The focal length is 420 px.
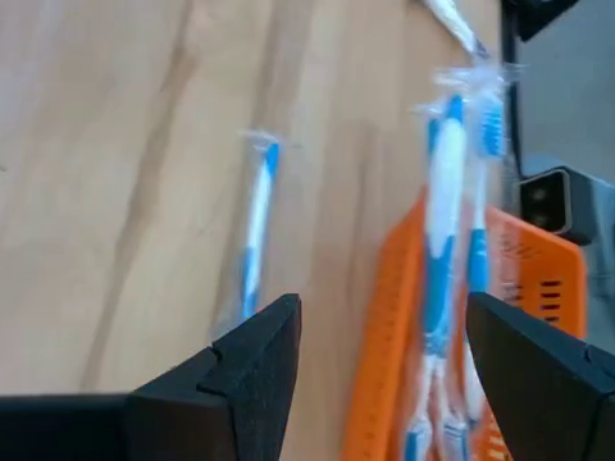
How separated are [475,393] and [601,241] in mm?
502

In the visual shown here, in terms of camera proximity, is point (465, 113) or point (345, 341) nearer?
point (465, 113)

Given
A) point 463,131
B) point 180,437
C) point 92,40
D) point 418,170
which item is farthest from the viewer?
point 418,170

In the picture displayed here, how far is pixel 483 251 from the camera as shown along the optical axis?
0.191m

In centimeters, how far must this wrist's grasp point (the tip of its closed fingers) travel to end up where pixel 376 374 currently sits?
9.8

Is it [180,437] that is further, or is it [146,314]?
[146,314]

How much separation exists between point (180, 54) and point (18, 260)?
12.9 centimetres

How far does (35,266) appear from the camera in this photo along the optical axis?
7.29 inches

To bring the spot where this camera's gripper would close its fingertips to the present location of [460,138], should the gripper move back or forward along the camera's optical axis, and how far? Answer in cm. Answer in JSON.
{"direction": "forward", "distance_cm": 6.3}

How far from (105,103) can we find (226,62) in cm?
6.8

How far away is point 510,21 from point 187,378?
15.33 inches

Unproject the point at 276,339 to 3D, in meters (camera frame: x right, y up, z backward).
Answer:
(-0.006, -0.021, -0.082)

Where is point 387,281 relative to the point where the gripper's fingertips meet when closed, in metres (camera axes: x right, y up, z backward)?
(0.023, -0.006, -0.107)

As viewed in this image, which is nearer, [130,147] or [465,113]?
[465,113]

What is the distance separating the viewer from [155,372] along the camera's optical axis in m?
0.189

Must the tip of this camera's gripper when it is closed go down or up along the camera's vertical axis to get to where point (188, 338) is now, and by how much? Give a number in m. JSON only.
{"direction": "down", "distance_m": 0.030}

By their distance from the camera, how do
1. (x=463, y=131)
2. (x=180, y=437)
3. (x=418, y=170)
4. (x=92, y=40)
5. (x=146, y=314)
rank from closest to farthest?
(x=180, y=437) < (x=463, y=131) < (x=146, y=314) < (x=92, y=40) < (x=418, y=170)

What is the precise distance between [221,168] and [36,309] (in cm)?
10.3

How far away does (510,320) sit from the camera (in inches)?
3.26

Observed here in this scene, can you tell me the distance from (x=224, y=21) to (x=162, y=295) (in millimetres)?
160

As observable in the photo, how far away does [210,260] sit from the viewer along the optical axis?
8.24 inches

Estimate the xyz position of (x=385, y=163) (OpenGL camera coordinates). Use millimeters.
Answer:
(49, 42, -259)

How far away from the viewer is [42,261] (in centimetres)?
18.6

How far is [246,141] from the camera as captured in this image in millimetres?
231

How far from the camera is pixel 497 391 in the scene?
0.085m

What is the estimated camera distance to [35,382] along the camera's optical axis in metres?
0.175

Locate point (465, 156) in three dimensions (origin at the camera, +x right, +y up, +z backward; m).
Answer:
(0.069, 0.032, -0.175)
